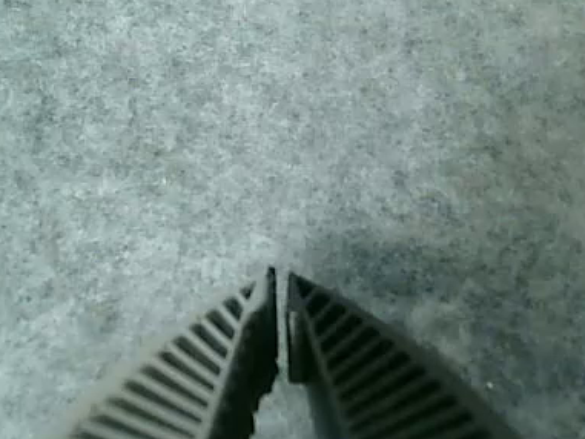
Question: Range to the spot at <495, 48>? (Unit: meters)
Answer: Approximately 0.168 meters

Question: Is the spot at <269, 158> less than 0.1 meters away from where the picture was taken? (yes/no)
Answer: No

